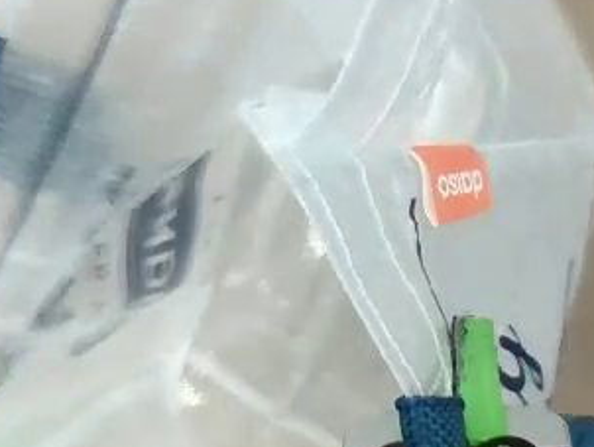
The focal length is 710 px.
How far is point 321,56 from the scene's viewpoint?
0.375m

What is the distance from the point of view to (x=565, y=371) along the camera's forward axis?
0.390 meters

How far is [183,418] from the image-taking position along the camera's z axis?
414 mm

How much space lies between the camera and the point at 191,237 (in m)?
0.400

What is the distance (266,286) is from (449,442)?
29.6 cm

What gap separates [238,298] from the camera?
401mm

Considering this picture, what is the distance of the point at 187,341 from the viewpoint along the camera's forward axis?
0.412 metres

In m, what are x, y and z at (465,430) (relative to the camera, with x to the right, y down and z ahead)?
(0.026, 0.032, 0.106)

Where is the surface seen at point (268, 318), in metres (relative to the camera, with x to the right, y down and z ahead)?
(-0.016, 0.053, 0.398)

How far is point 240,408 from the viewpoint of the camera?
1.334ft

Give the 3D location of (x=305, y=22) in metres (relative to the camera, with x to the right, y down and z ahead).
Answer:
(0.003, -0.107, 0.372)

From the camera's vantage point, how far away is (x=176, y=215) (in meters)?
0.399

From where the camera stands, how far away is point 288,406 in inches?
15.73

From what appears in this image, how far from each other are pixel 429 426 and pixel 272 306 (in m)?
0.294
